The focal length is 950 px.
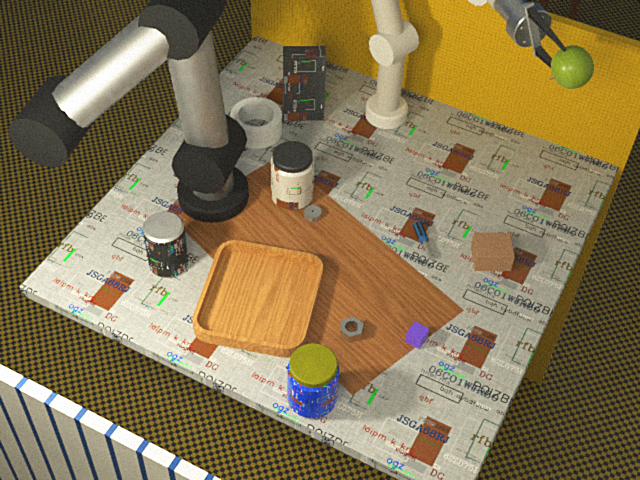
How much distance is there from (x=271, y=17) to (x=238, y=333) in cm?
83.8

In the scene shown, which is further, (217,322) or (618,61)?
(618,61)

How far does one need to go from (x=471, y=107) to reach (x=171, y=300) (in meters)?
0.800

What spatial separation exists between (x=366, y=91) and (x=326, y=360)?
80.0 cm

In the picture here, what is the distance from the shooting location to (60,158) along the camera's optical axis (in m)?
1.598

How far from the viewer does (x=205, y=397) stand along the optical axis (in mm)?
2586

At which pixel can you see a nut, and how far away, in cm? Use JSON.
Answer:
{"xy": [351, 324], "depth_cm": 170.5}

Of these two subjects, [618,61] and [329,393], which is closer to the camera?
[329,393]

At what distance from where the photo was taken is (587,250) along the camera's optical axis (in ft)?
7.248

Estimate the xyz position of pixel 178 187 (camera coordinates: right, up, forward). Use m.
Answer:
(-0.279, 0.103, 1.877)

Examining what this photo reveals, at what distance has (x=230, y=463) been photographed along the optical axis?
2462mm

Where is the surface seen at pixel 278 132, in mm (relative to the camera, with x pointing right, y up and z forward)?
(-87, 226, 2006)

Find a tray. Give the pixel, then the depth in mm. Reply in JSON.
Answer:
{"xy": [258, 298], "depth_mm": 1745}

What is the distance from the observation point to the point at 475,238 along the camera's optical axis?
1801mm

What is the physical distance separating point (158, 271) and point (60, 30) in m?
2.138

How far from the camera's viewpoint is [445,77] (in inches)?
81.14

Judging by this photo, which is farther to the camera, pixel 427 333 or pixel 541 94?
pixel 541 94

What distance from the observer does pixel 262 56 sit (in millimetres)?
2200

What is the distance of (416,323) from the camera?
1.687 metres
